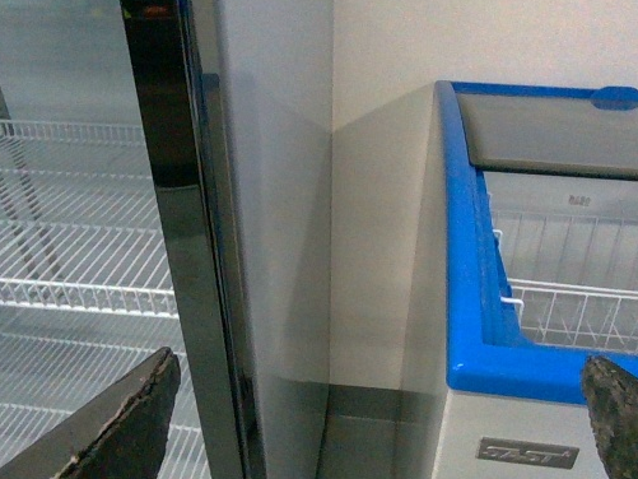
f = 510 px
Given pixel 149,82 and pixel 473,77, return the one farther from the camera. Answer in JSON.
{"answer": "pixel 473,77"}
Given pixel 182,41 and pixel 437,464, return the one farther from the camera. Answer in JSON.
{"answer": "pixel 437,464"}
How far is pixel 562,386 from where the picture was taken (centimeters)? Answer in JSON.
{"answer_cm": 31.6}
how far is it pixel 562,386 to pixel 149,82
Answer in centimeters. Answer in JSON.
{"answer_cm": 30.5}
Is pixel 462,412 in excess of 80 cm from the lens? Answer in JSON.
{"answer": false}
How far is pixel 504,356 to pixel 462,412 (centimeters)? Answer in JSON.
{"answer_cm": 5.1}
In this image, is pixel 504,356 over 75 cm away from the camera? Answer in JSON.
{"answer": false}
